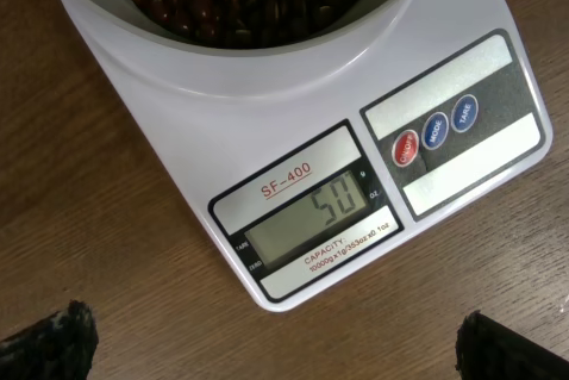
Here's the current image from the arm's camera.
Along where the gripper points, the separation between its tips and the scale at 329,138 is 8.2cm.
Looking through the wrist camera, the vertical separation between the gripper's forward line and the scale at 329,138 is 2.3cm up.
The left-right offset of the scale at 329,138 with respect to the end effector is 1.9cm to the right.
